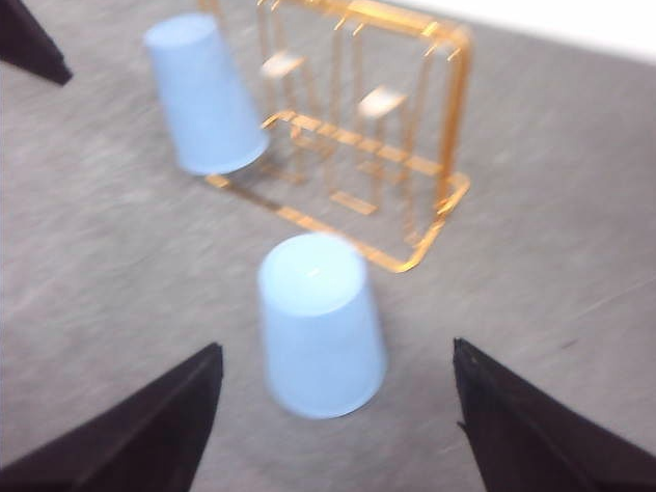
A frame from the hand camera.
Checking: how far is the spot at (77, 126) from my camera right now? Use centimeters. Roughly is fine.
About 53 cm

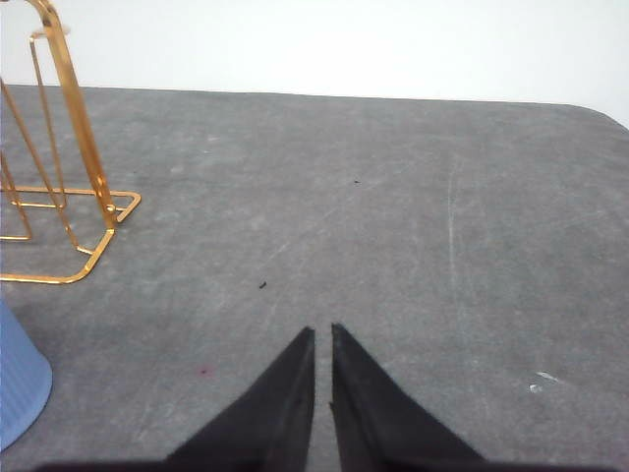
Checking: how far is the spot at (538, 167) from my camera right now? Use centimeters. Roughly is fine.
About 49 cm

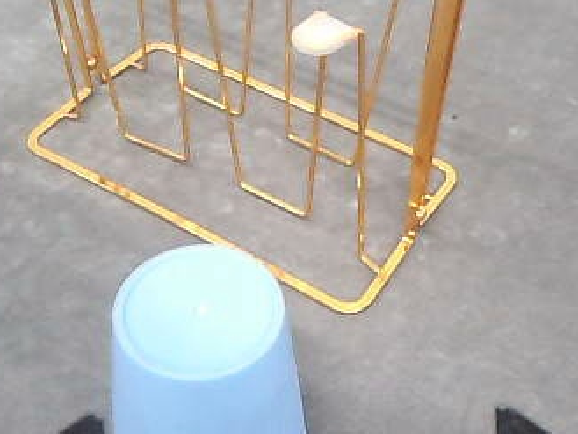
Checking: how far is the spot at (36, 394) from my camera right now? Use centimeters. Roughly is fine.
About 36 cm

